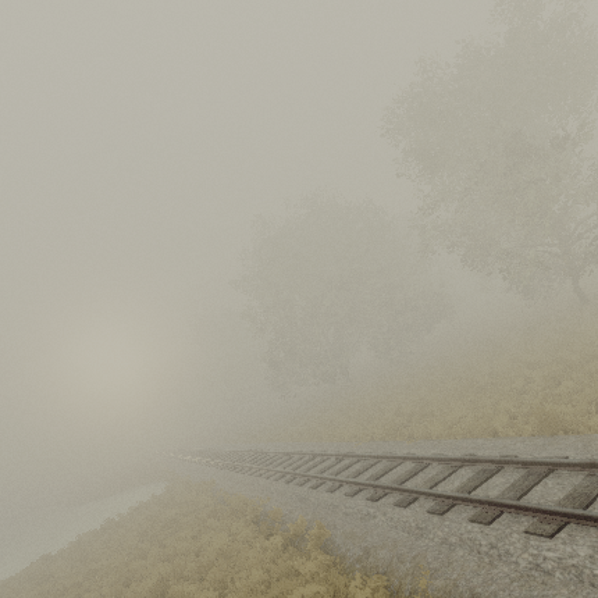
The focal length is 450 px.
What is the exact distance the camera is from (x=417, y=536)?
8.55 m

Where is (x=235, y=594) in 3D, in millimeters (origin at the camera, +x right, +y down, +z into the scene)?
(-1532, 7140, 9958)

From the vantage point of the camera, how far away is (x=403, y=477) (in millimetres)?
11425

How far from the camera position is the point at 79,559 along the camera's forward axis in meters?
20.2

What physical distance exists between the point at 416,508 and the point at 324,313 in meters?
29.9

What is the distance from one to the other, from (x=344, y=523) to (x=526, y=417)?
641 centimetres

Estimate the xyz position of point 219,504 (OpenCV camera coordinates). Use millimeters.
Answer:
(-3486, 8959, 18336)

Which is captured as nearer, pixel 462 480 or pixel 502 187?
pixel 462 480

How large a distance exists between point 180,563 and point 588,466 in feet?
37.9

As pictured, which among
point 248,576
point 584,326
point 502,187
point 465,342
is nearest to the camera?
point 248,576

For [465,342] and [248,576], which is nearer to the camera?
[248,576]

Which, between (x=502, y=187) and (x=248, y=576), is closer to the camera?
(x=248, y=576)

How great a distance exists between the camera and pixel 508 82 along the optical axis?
25.9 metres

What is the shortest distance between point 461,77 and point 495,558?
26486mm

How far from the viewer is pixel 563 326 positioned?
23644mm

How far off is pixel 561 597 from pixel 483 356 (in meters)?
19.5

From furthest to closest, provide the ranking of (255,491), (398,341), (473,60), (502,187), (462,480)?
(398,341) > (473,60) > (502,187) > (255,491) > (462,480)

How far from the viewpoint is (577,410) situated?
463 inches

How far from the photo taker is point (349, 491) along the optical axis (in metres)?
12.2

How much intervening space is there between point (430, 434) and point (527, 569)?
32.6 ft

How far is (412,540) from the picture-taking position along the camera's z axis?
334 inches

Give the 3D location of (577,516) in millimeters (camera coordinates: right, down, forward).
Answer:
(4228, 3338, 6537)
